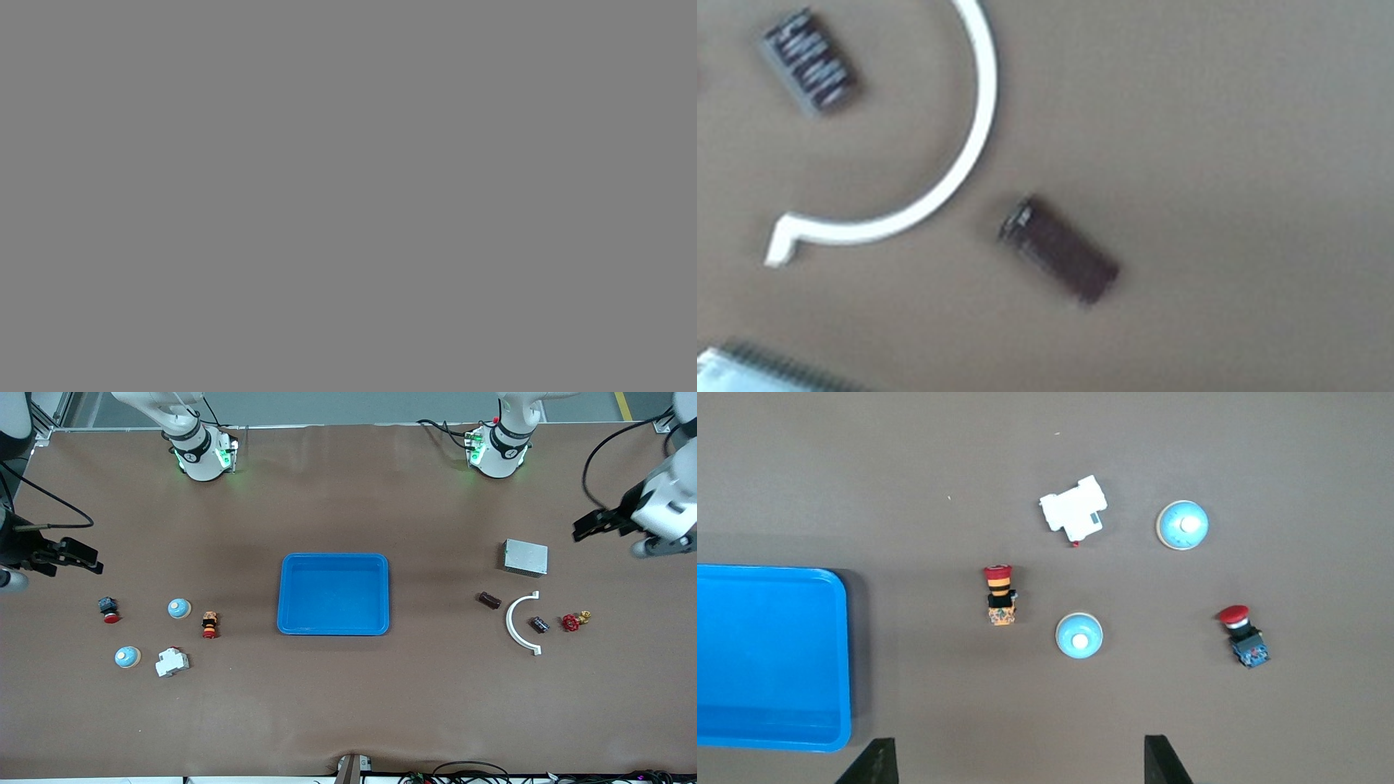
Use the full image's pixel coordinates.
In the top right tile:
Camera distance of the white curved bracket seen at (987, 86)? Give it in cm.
51.0
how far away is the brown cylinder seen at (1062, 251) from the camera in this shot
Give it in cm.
52.9
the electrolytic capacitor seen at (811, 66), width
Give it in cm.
3.5
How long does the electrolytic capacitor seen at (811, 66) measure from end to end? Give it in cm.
5.3
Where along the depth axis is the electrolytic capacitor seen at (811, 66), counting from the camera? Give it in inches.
19.8
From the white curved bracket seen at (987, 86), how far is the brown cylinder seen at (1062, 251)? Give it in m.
0.094
